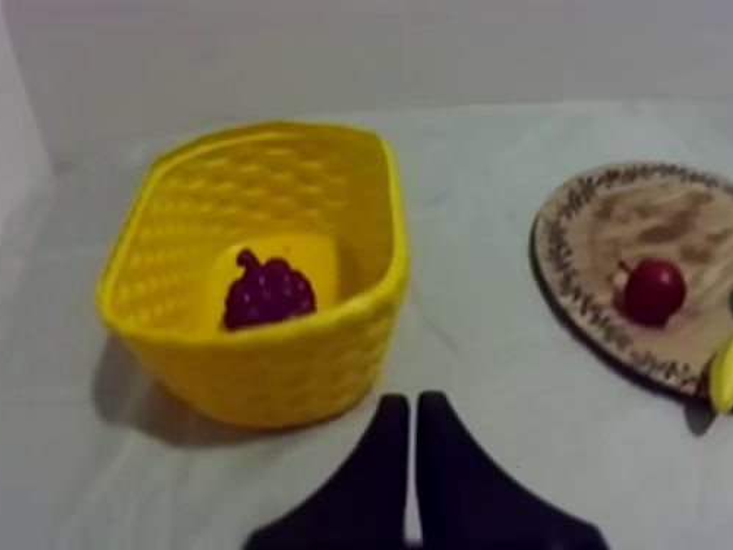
Depth of the small red fruit seen at x=651, y=291 from the viewer?
Looks like 14.8 in.
Tell me which of the yellow basket seen at x=294, y=366 and the round wooden board seen at x=597, y=220 is more distant from the lens.
The round wooden board is farther.
distance camera point x=81, y=101
The camera is 25.1 in from point x=81, y=101.
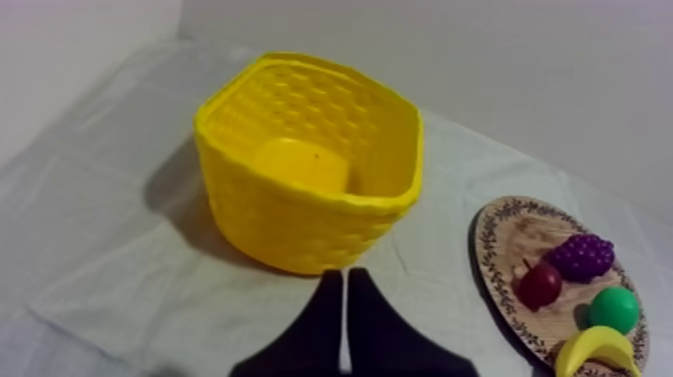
Depth of the grapes seen at x=581, y=256 from the viewer?
Looks like 16.7 in.
Tell me which of point x=359, y=170 and the basket seen at x=299, y=191 is more distant from the lens.
Point x=359, y=170 is farther.
distance camera point x=200, y=254
The camera is 12.6 in from point x=200, y=254.
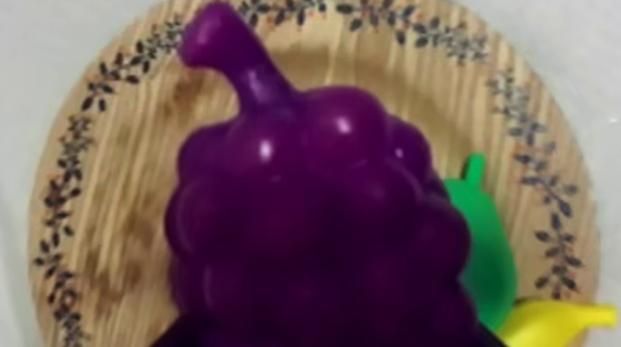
Depth of the round wooden board seen at x=116, y=212 from the viewer?
Looks like 11.9 in.
Tell me which of point x=291, y=32 and the banana seen at x=558, y=324 is more distant from the lens.
Point x=291, y=32 is farther.
distance camera point x=151, y=210
The camera is 11.9 in from point x=151, y=210.
